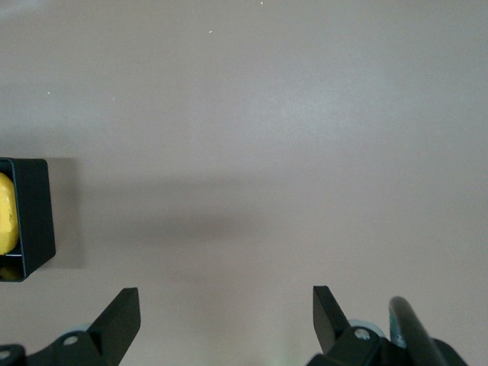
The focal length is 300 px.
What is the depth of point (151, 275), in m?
0.667
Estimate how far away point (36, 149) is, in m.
0.632
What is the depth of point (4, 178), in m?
0.561
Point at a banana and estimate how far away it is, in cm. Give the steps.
Position in the image: (9, 224)
Endpoints: (9, 178), (9, 251)
Apparent size = 251 - 178 = 73 px
Physical size: about 14.2 cm
Depth = focal length * physical size / apparent size = 300 * 14.2 / 73 = 58.4 cm
